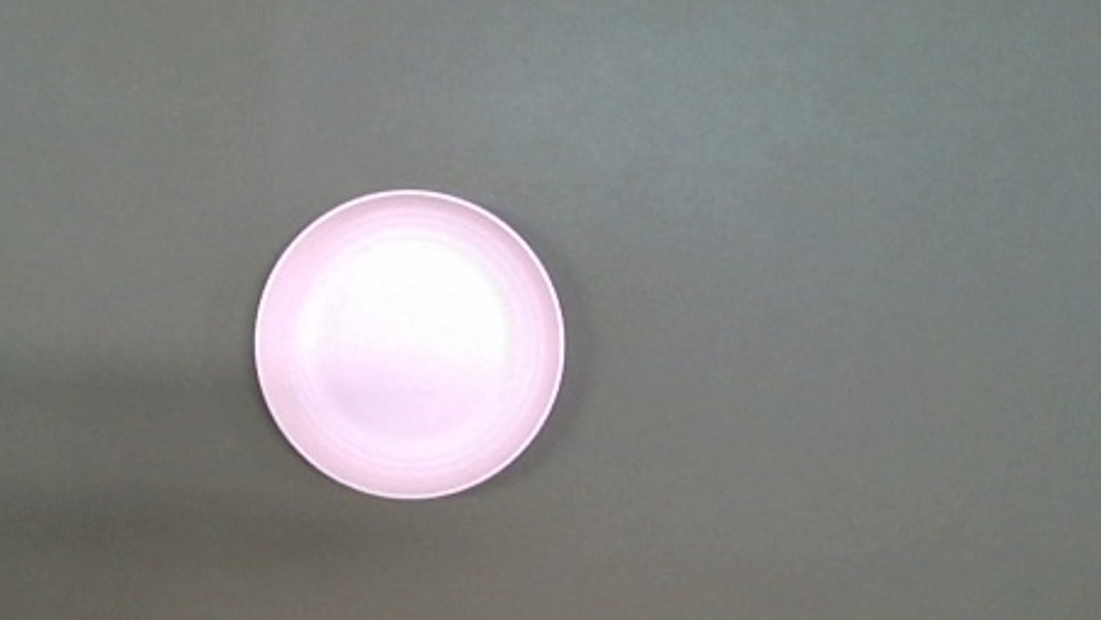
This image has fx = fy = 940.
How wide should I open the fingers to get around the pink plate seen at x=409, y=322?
approximately 194 millimeters
